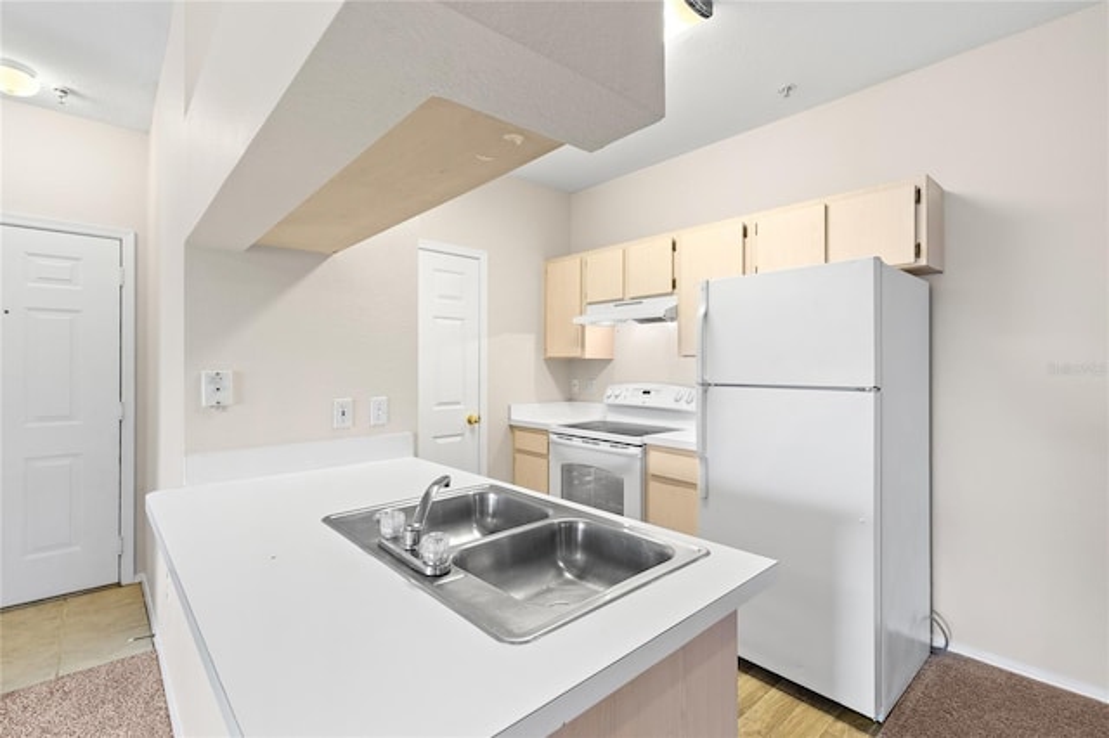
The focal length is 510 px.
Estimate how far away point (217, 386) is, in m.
1.85
